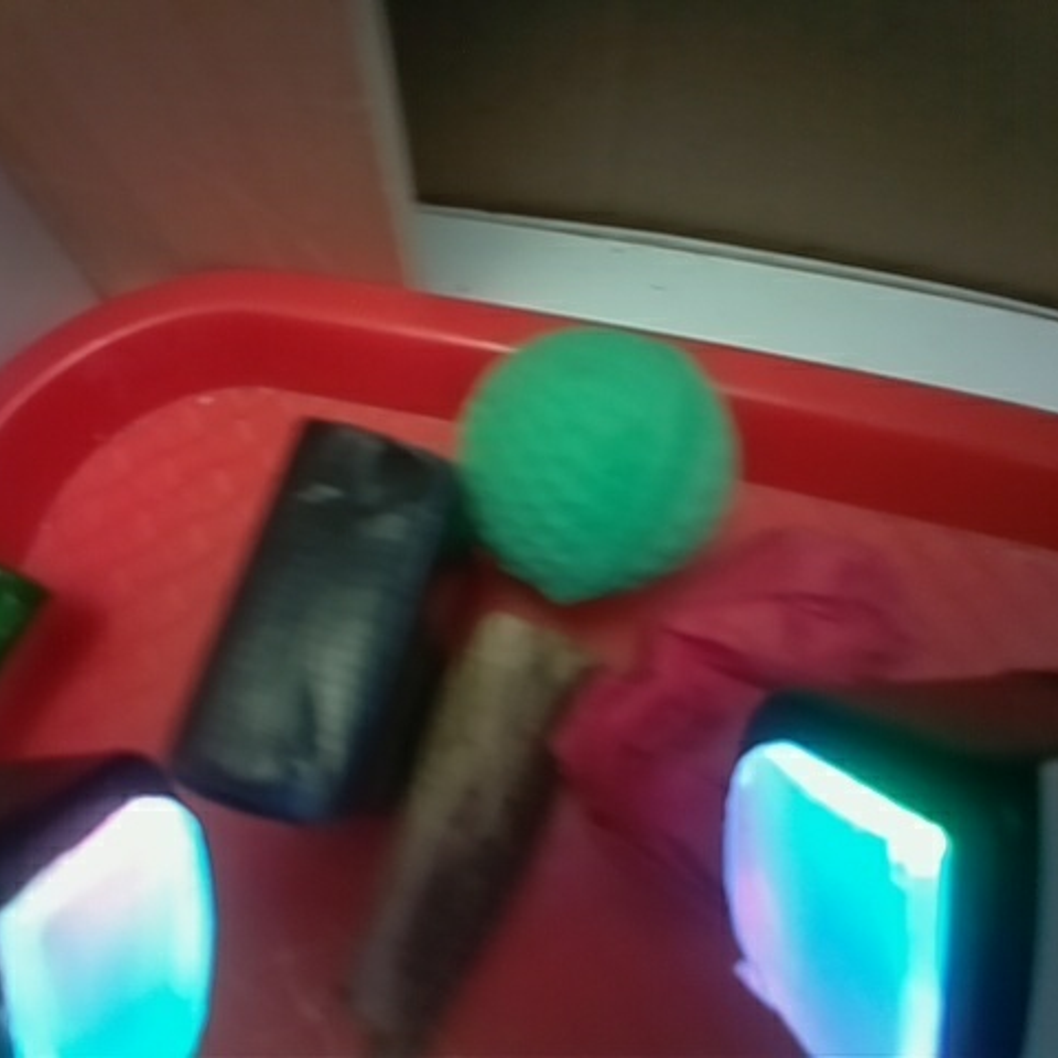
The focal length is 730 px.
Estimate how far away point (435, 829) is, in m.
0.095
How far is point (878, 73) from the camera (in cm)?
12.1
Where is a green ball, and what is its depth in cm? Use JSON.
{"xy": [600, 450], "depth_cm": 9.5}
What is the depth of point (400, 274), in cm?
13.3
